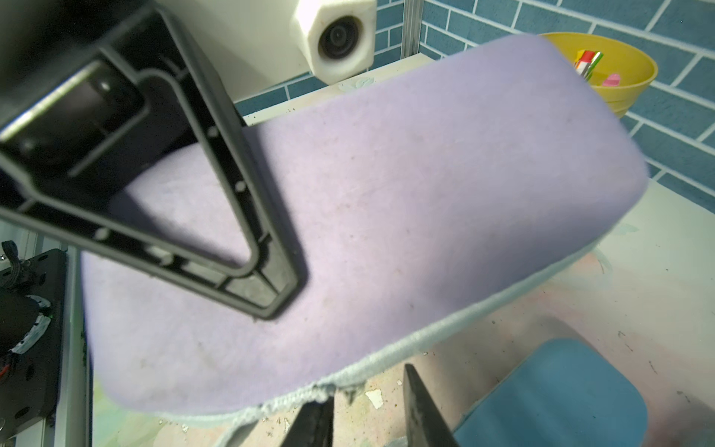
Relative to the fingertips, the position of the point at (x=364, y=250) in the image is higher.
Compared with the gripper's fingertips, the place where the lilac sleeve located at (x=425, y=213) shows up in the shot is higher.
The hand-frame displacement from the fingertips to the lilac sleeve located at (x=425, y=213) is 2.0 cm right, 5.7 cm up and 1.1 cm forward.
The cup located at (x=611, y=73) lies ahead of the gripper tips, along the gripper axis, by 25.0 cm.
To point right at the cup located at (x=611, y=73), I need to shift 26.5 cm right and 11.0 cm up.
